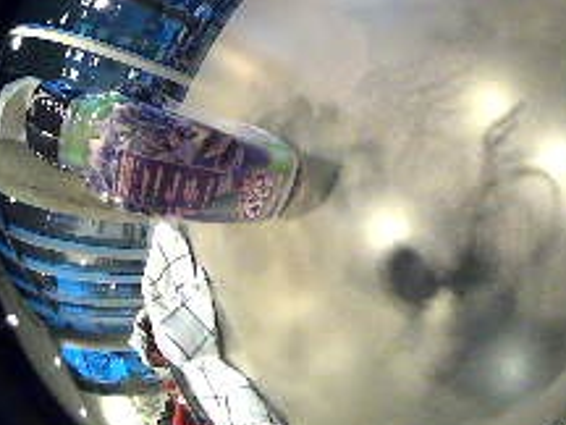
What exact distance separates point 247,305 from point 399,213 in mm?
189

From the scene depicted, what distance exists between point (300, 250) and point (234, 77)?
0.300m

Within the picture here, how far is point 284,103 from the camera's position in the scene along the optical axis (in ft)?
0.599

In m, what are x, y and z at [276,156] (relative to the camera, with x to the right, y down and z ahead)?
(-0.005, -0.037, 0.131)

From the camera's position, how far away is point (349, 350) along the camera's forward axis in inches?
4.80

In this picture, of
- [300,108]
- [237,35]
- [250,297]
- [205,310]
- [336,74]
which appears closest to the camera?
[336,74]

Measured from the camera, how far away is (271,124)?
0.642ft

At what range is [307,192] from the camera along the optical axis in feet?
0.502

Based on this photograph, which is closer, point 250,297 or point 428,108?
point 428,108

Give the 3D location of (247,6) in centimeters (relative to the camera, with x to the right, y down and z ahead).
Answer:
(-13.2, -49.8, 33.5)

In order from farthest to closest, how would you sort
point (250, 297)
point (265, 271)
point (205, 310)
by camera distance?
point (205, 310) → point (250, 297) → point (265, 271)

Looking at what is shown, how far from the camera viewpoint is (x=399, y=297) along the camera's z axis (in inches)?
3.86

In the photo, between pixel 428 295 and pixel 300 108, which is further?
pixel 300 108

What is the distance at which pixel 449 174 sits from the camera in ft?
0.254

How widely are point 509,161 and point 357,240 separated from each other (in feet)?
0.328

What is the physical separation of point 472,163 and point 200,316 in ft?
1.116

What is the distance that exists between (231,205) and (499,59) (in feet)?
0.625

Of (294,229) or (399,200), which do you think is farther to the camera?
(294,229)

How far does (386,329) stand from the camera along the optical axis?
10.3 cm

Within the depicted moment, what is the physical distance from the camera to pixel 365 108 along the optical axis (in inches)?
4.55

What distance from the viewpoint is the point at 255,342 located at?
209 mm

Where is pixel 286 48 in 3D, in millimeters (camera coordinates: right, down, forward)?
(-7, -195, 190)

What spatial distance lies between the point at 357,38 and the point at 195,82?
57.0cm
